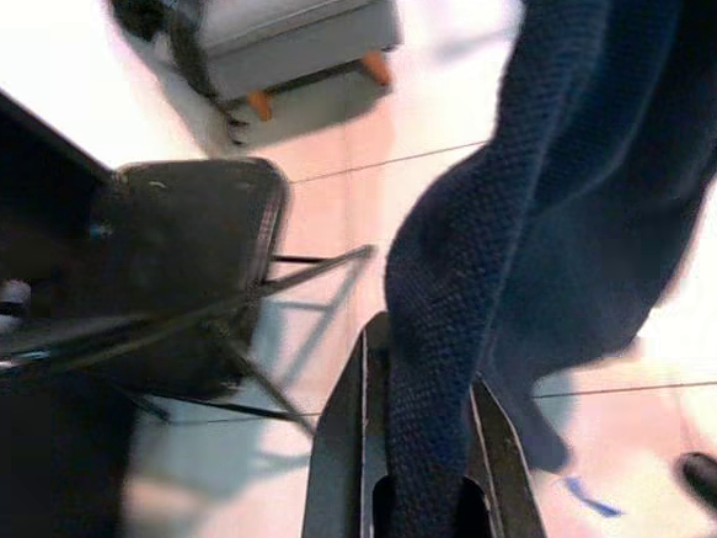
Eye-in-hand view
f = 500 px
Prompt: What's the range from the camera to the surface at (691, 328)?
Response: 82.6 cm.

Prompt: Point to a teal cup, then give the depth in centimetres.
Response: Not in frame.

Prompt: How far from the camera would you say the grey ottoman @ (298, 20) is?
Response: 95.9 cm.

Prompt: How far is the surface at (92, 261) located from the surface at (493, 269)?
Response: 89.0 cm.

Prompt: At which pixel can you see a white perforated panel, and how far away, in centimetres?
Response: White perforated panel not visible.

